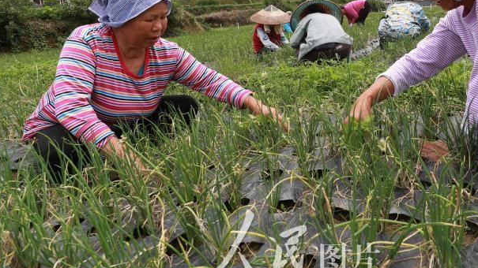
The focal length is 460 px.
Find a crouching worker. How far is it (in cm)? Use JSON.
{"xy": [122, 75], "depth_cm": 155.3}
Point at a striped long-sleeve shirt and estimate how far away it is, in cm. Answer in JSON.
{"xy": [116, 87], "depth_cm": 155.5}
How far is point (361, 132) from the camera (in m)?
1.228
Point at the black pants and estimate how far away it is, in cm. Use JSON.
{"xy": [74, 149], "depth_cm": 143.6}
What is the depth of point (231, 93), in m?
1.665
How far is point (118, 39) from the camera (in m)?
1.531
